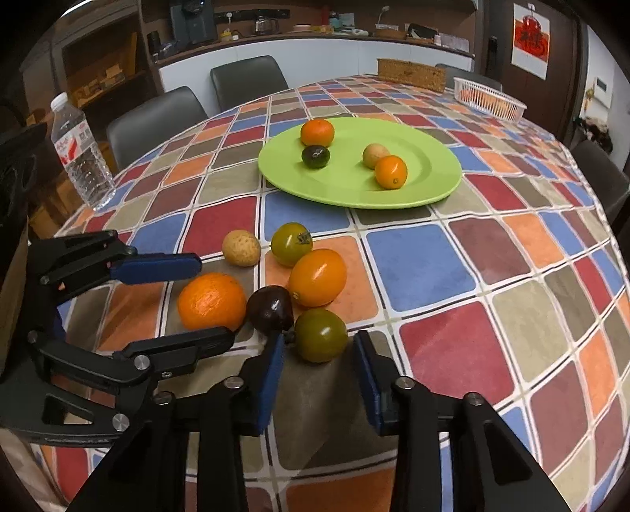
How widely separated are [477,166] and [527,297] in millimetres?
206

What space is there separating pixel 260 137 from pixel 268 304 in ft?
1.00

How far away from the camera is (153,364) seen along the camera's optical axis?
0.08 m

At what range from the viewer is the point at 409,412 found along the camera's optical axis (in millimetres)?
62

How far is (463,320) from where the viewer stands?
132mm

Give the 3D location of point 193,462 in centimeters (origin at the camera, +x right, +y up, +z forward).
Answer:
(-6.9, -10.5, 8.9)

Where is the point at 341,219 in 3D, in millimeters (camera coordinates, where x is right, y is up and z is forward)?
(19, 42, 193)

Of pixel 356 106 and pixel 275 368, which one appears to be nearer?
pixel 275 368

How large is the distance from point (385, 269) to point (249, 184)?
0.548 ft

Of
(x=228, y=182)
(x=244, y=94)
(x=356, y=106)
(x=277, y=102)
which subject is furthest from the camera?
(x=244, y=94)

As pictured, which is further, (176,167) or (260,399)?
(176,167)

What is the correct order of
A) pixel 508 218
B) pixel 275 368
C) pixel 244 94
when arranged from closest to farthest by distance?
1. pixel 275 368
2. pixel 508 218
3. pixel 244 94

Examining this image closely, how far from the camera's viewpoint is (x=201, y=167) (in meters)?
0.28

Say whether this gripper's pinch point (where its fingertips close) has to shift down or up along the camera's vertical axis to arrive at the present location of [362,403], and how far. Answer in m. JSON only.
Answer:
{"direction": "down", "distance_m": 0.031}

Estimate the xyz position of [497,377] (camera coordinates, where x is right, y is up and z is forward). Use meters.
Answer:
(0.108, -0.064, 0.107)

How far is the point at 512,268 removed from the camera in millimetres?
153

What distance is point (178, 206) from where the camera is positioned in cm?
22.8

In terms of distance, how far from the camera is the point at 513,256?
6.29 inches

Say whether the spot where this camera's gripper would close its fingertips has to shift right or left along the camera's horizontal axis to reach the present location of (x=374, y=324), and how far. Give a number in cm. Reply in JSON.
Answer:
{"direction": "right", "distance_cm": 3.1}

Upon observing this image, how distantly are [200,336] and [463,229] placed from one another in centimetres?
20.7

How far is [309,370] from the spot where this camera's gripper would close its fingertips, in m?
0.02

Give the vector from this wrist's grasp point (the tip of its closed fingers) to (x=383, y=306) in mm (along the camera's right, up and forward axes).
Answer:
(38, 15, 14)

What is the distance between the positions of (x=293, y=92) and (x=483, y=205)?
0.61 meters

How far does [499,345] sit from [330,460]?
12.1 centimetres

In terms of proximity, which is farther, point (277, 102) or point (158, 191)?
point (277, 102)

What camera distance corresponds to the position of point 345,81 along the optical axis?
649 mm

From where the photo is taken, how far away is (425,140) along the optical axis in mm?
253
